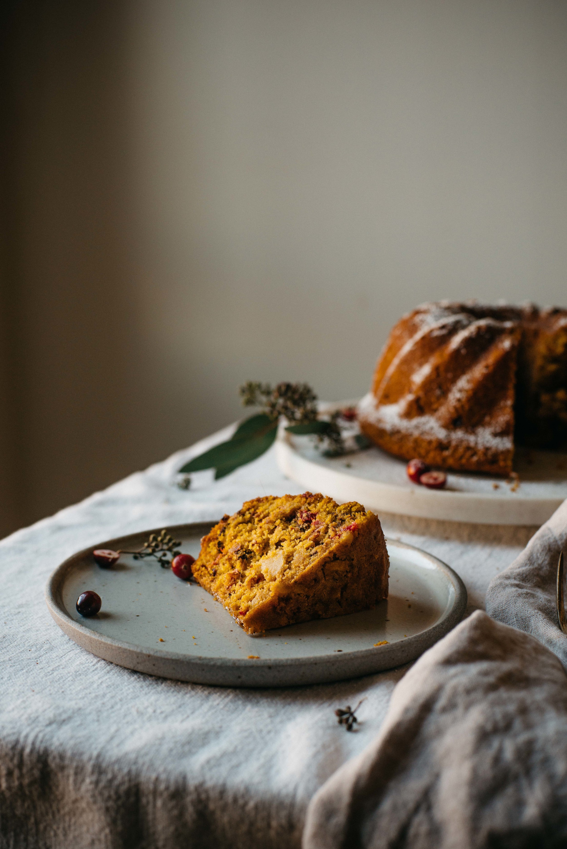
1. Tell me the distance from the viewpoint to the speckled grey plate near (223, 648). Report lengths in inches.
17.9 in
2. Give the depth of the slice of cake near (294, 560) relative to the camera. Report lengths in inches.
18.9 in
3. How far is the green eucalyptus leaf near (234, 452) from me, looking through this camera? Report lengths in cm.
70.8 cm
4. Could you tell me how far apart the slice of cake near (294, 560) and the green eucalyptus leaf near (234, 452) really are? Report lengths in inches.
9.3 in
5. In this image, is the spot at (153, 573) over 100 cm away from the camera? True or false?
false
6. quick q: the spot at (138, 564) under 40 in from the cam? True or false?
true
